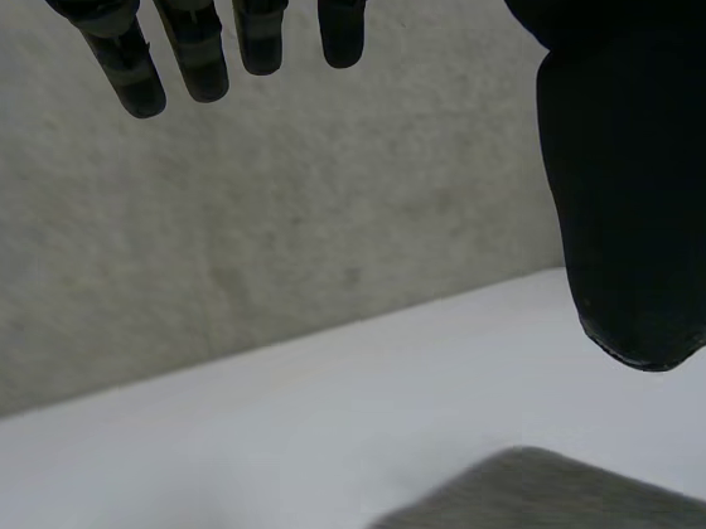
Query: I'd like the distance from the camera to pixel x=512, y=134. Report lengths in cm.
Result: 86
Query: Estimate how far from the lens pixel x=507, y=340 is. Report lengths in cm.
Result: 61
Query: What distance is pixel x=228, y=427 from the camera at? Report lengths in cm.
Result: 47
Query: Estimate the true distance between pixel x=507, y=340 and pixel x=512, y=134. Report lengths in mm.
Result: 417
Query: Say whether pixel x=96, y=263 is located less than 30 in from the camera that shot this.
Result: yes
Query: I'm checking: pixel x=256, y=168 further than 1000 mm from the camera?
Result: no
